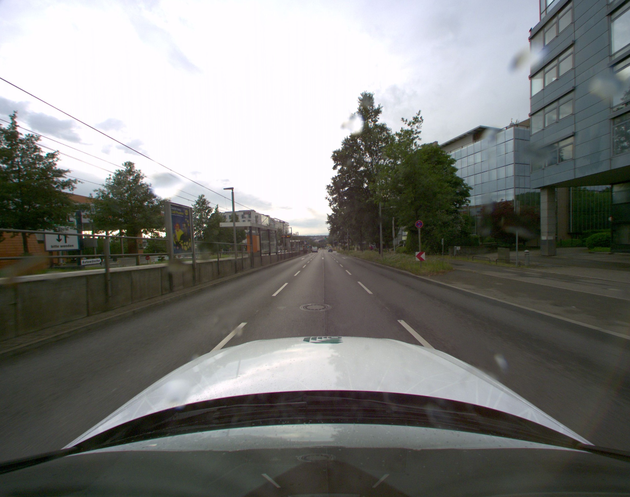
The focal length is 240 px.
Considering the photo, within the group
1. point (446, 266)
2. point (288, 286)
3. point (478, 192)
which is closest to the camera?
point (288, 286)

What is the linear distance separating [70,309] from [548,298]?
11.6 m

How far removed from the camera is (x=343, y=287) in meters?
9.45

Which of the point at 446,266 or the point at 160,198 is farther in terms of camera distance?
the point at 160,198

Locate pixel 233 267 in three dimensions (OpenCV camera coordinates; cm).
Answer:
(-510, 119, 1405)

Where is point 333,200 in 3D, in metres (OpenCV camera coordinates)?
(1.65, -5.28, 27.01)

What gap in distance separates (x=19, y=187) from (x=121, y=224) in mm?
9167

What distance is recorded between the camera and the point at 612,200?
2103 cm

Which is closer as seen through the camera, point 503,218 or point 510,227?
point 503,218

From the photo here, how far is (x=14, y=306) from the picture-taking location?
4050mm

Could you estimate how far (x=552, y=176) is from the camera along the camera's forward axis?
19.9m

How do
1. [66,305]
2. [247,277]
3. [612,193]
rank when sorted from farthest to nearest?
1. [612,193]
2. [247,277]
3. [66,305]

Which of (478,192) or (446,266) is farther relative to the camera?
(478,192)

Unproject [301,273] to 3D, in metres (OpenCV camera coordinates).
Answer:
(-1.09, 1.65, 14.74)

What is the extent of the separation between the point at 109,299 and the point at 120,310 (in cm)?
36

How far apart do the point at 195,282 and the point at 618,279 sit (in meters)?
17.1

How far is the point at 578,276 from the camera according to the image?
10.3 metres

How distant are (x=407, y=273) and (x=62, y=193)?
31.0 meters

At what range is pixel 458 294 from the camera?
292 inches

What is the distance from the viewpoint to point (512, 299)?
6.57 metres

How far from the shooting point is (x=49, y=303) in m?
4.56

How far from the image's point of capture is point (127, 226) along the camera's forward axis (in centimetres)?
2864

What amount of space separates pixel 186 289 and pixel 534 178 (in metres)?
28.9
